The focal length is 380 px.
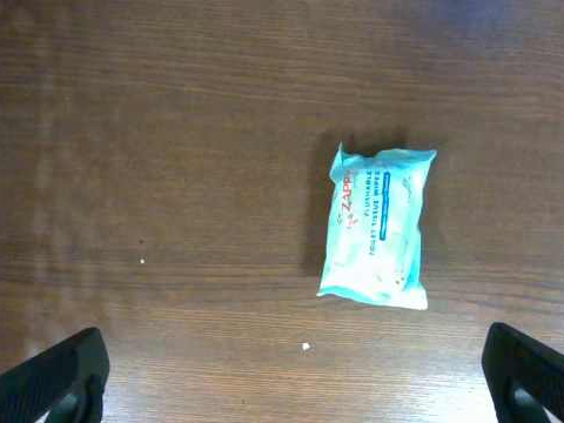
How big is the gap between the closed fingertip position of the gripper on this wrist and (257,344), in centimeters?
24.0

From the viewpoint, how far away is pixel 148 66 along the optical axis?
1.048 feet

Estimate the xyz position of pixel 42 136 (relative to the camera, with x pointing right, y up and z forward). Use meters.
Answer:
(-0.198, 0.062, 0.323)

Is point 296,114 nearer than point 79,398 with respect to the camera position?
No

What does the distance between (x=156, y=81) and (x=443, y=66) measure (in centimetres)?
23.9

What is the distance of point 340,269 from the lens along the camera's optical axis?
28.6cm

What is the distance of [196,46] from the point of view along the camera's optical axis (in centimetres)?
31.8

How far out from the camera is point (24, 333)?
1.069 feet

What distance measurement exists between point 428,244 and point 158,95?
0.843ft

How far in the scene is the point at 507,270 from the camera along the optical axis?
1.028 feet

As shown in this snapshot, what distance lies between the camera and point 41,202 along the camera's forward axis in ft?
1.061

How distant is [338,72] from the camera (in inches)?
12.40

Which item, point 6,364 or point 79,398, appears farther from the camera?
point 6,364

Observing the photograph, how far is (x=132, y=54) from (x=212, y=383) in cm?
28.2

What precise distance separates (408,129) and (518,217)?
120 mm

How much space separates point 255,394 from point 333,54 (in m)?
0.292

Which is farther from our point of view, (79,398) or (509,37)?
(509,37)

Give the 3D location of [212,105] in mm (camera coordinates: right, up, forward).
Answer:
(-57, 88, 319)

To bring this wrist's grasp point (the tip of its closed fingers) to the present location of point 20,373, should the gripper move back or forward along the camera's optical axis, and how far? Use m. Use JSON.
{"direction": "back", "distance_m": 0.024}

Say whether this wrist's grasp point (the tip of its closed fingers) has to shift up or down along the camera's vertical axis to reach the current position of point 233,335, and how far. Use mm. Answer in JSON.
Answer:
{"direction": "down", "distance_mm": 70}

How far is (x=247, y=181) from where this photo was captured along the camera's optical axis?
319 mm

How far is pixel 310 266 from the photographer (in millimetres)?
318

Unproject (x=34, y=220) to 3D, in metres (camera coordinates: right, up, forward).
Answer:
(-0.205, -0.007, 0.324)

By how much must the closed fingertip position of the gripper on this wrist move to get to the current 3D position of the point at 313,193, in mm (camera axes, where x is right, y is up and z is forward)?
(23, 49, 222)
